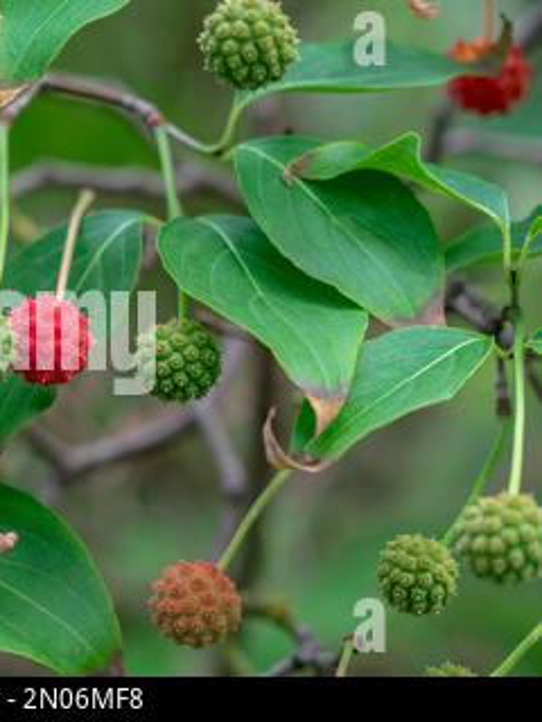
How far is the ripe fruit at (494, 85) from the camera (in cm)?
86.0
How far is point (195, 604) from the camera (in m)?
0.74
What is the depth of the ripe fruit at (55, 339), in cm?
73.2
